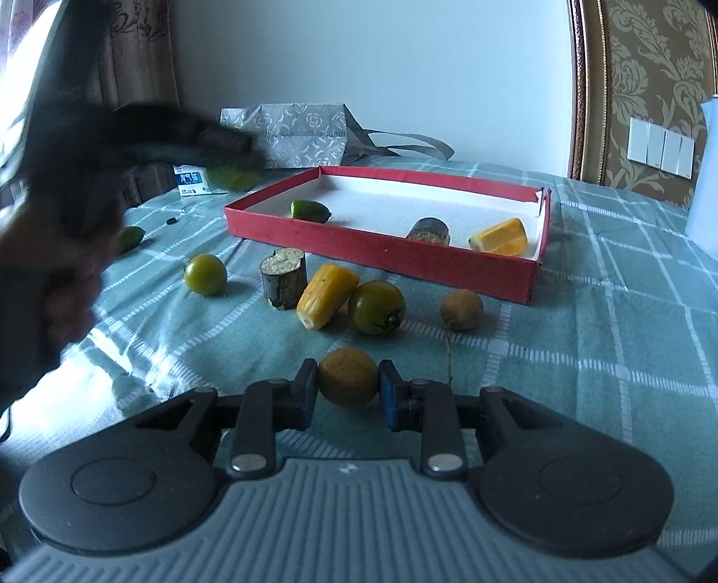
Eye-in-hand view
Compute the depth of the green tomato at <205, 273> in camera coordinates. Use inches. Depth: 10.0in.
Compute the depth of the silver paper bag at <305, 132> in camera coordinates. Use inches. Depth: 22.2in.
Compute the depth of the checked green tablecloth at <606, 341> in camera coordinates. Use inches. Depth: 6.8in.
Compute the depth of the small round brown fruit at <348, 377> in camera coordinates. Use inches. Depth: 4.9in.
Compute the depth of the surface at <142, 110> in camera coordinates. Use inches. Depth: 4.4in.
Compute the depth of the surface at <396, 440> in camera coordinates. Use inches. Depth: 5.6in.
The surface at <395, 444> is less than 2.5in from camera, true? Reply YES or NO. NO.
